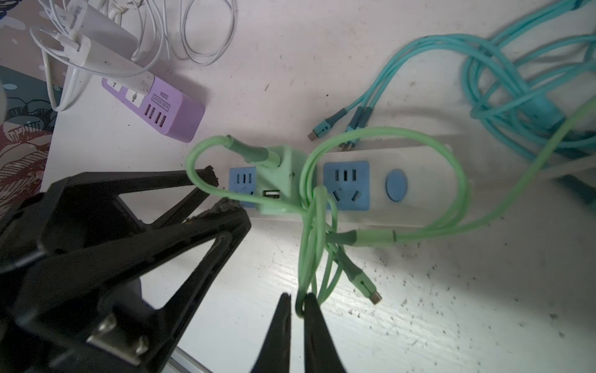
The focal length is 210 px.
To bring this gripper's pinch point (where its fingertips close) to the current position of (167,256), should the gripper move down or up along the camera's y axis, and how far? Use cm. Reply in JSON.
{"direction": "up", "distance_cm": 2.1}

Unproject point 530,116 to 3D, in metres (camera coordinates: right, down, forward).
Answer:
(0.154, -0.041, 0.138)

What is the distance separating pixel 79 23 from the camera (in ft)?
0.702

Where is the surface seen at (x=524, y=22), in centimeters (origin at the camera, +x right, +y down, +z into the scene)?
(15.6, -10.3, 14.3)

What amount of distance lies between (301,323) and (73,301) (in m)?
0.165

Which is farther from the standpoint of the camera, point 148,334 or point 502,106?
point 502,106

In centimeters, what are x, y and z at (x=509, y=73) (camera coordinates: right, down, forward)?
(14.2, -6.8, 14.0)

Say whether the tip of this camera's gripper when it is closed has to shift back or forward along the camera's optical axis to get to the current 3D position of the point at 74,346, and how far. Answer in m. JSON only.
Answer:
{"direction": "back", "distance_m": 0.025}

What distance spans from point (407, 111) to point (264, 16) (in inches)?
7.19

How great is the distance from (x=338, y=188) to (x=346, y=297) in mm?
92

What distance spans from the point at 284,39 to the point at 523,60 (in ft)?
0.642

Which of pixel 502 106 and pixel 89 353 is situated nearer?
pixel 89 353

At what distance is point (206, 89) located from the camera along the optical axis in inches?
9.97

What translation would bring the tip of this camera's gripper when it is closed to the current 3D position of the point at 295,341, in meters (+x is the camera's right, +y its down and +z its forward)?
(0.000, 0.083, 0.094)

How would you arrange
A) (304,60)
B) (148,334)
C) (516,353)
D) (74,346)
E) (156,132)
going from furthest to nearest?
(156,132) → (304,60) → (516,353) → (148,334) → (74,346)

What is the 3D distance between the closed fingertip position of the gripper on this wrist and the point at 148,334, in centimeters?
6.8

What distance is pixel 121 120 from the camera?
0.310m

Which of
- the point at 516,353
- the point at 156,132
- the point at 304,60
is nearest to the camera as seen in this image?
the point at 516,353

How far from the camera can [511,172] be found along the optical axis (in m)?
0.144

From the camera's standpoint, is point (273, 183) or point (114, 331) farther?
point (273, 183)

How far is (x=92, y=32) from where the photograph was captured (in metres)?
0.223

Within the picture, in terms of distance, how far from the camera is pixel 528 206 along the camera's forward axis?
5.50 inches

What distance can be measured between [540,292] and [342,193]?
0.455 ft

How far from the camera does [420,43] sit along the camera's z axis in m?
0.167

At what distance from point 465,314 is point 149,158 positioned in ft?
1.189

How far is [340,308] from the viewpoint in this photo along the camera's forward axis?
0.580ft

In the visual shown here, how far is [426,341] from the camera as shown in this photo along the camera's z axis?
153 mm
